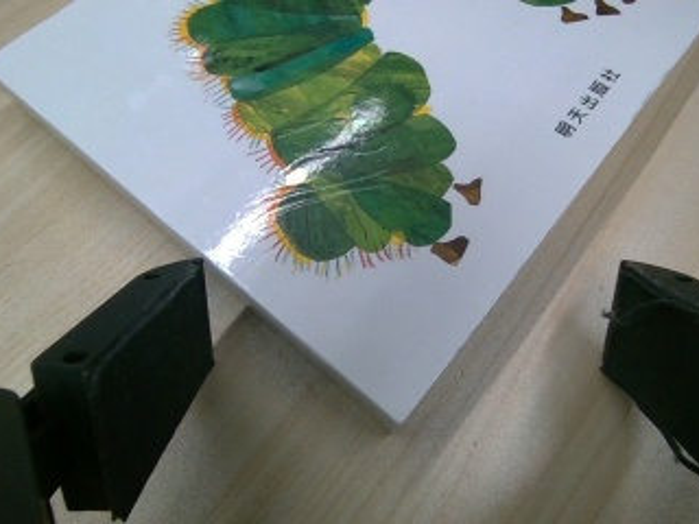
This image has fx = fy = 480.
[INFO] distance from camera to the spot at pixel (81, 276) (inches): 4.4
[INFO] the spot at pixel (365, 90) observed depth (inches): 4.2
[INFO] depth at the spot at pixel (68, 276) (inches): 4.4
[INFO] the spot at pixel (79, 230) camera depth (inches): 4.6
